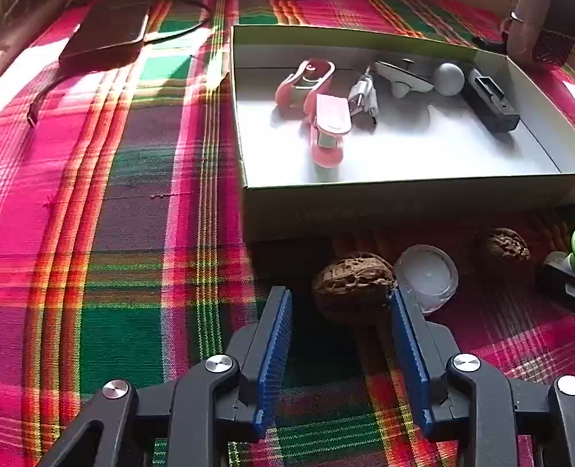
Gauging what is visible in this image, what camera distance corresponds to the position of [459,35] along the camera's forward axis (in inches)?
13.68

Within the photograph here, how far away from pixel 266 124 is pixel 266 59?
6.6cm

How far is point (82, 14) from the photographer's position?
29.5 cm

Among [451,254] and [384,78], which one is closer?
[451,254]

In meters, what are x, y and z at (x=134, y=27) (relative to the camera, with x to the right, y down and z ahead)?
(-0.138, -0.169, 0.242)

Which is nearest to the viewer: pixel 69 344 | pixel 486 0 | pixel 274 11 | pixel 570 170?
pixel 69 344

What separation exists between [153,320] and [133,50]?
0.21 m

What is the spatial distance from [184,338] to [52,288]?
0.221 ft

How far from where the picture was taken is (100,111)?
0.647 ft

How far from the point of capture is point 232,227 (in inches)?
6.27

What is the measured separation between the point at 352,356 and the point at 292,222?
0.194 ft

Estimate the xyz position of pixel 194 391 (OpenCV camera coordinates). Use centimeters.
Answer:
(-2.2, 3.6, 7.4)

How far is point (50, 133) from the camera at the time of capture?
184 mm

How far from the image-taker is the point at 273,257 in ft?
0.50

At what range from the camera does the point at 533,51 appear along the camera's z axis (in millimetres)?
294

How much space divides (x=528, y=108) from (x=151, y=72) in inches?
11.92

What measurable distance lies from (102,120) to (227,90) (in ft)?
0.28

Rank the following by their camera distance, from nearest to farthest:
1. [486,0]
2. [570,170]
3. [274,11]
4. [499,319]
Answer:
[499,319]
[570,170]
[274,11]
[486,0]

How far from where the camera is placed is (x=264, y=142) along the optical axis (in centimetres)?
18.9

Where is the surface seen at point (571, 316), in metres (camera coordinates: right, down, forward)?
(0.151, 0.050, 0.142)

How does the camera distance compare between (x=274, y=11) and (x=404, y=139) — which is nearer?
(x=404, y=139)

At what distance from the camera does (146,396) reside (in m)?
0.08

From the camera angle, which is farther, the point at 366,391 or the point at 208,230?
the point at 208,230
